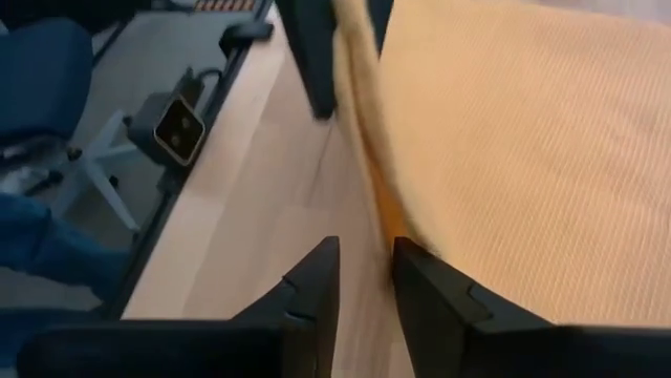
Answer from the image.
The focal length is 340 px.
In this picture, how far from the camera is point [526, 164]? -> about 0.237 m
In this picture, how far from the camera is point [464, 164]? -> about 0.245 m
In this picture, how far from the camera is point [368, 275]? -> about 0.220 m
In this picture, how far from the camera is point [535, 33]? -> about 0.294 m
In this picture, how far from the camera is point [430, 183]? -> about 0.243 m
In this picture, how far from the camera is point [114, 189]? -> about 1.335 m
